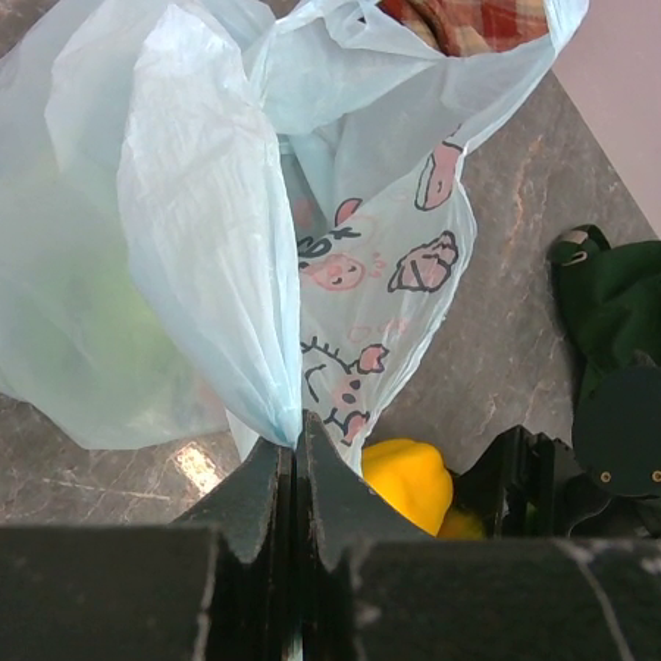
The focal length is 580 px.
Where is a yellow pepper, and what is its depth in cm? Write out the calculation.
Pixel: (403, 469)
Endpoints: (379, 443), (446, 510)
Apparent size = √((446 − 379)² + (510 − 443)²) = 95 px
Actual size ≈ 6.3 cm
Depth = focal length × actual size ÷ apparent size = 580 × 6.3 ÷ 95 = 38.5 cm
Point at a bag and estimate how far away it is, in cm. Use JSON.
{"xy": [191, 206], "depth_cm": 13.6}
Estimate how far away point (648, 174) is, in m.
0.68
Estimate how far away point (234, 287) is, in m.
0.13
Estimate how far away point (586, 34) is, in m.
0.64
